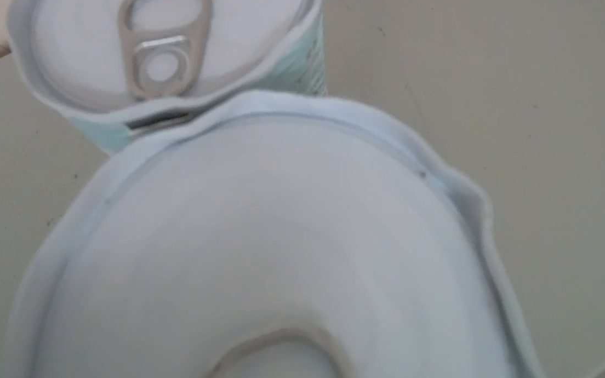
What is the range offset of pixel (449, 80) behind the light-blue can at (167, 1) (centimetres)?
Answer:
My estimate is 5.6cm.
What is the Euclidean distance between pixel (576, 333) and the light-blue can at (167, 1) (centimetres)?
Answer:
Approximately 13.4cm.
closer one? pixel (477, 93) / pixel (576, 333)
Answer:
Pretty sure it's pixel (576, 333).
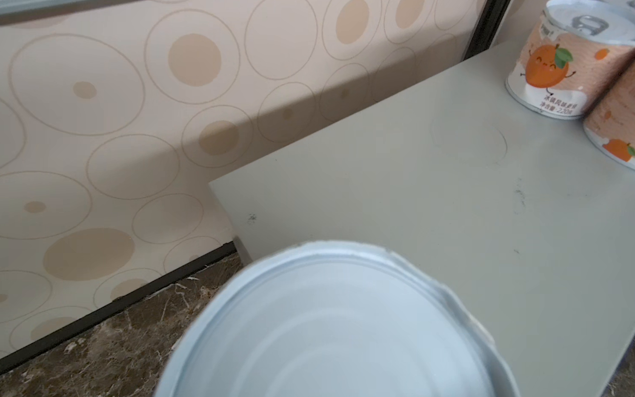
What is the range offset of pixel (264, 20) behind the grey counter at (457, 213) (centimetres)?
Answer:
My estimate is 16.9cm.
What is the Euclidean distance between pixel (500, 187) and pixel (307, 32) (centimetres)?
Answer:
Approximately 31.3cm.
closer one? pixel (500, 187) / pixel (307, 32)
Answer:
Pretty sure it's pixel (500, 187).
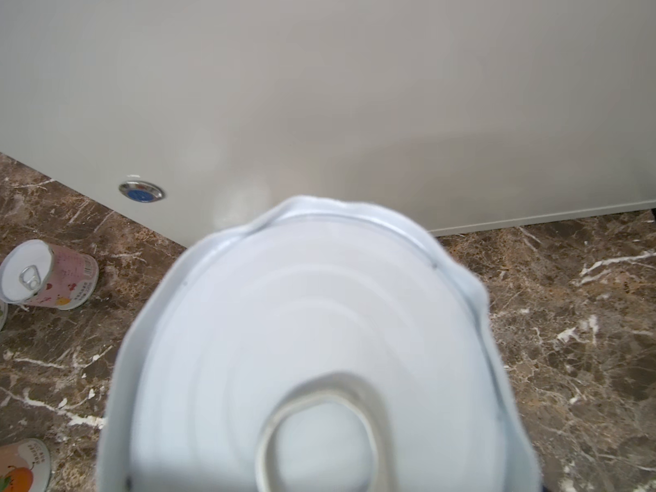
What is the range offset of pixel (260, 110) behind pixel (215, 54) (centimetres)?
Answer:
My estimate is 2.8cm.
What is the Euclidean distance between pixel (376, 71) and pixel (31, 124) (centimetres)?
Answer:
Approximately 17.3cm.
closer one? pixel (31, 124) / pixel (74, 17)
Answer:
Pretty sure it's pixel (74, 17).
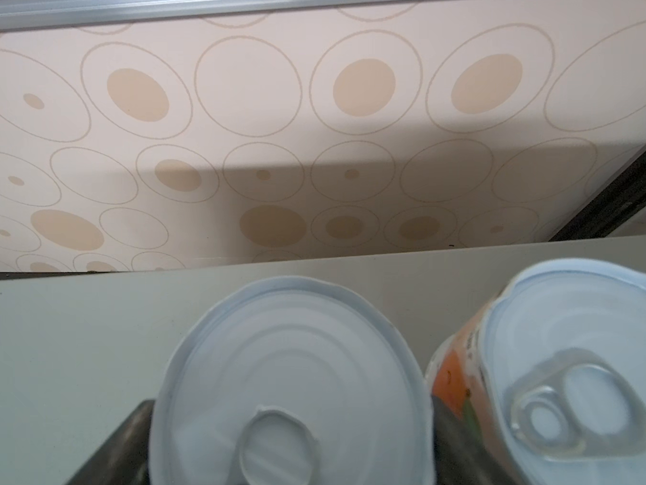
What is the range offset of pixel (408, 134) behind pixel (495, 299) (centimetres)?
Answer:
My estimate is 24.9cm.
What is the Euclidean distance between pixel (495, 299) and the orange-labelled can at (607, 396) (centimetres)?
Answer:
Approximately 3.2cm.
closer one? pixel (144, 421) / pixel (162, 246)
Answer:
Pretty sure it's pixel (144, 421).
